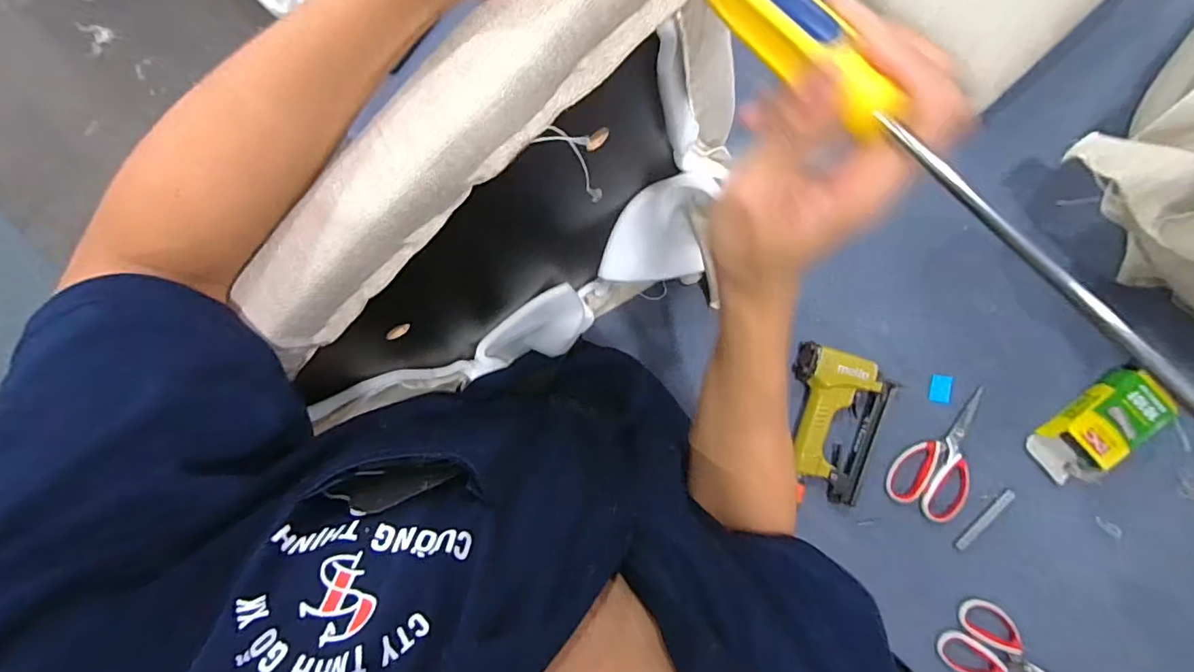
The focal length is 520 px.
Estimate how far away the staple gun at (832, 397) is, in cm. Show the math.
Edges: (846, 351), (846, 506)
True span: about 20.6 cm
Span in pixels = 506 - 351 = 155 px
Distance from the camera = focal length * true span / span in pixels = 520 * 20.6 / 155 = 69.1 cm
